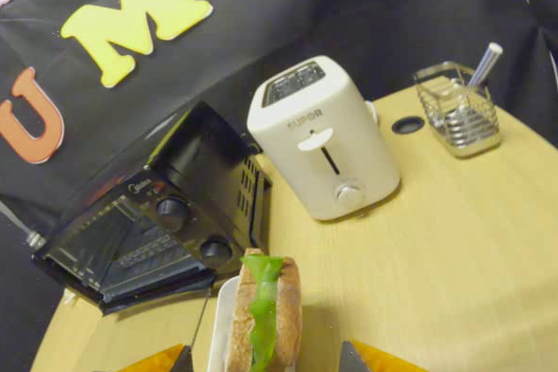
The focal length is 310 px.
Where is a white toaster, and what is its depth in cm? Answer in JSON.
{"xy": [313, 129], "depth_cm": 24.9}
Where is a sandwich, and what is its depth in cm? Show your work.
Position in the image: (268, 316)
Opposite edges: (231, 327), (300, 336)
Size in the image = √((300 − 231)² + (336 − 327)²) = 70 px
Real size ≈ 3.7 cm
Distance = focal length × real size / size in the image = 310 × 3.7 / 70 = 16.4 cm
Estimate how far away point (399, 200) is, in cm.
29.5
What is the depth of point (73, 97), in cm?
65.9
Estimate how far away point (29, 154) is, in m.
0.79
